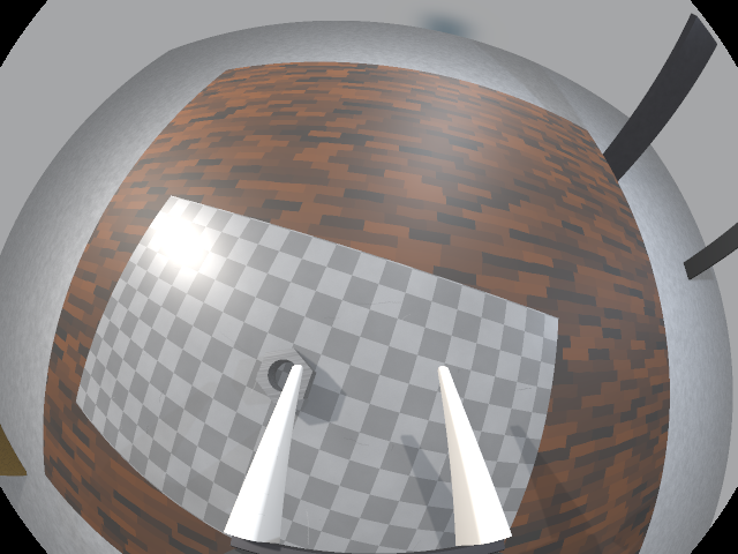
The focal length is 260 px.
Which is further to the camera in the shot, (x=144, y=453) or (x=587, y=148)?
(x=587, y=148)

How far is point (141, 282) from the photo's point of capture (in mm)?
216

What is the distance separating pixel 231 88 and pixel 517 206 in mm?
560

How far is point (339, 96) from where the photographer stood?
14.33 inches

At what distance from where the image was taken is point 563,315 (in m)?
0.227

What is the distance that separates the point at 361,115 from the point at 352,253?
0.772 ft

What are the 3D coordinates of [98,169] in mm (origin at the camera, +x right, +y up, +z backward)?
(-2191, 874, -1191)

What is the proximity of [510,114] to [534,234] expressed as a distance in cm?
29.5

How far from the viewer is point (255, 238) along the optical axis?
244 millimetres

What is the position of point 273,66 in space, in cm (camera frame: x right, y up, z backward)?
(-21.3, 47.1, -43.2)

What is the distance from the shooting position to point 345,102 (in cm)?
35.6

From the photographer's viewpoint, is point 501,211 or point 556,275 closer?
point 556,275

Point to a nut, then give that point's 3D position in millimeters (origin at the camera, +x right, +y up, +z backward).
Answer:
(272, 367), at (-73, -69, -184)

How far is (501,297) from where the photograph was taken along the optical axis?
232 millimetres

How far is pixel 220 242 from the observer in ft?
0.788

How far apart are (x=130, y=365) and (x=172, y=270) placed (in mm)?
112

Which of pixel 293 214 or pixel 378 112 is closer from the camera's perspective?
pixel 293 214

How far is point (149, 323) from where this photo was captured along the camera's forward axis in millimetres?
200
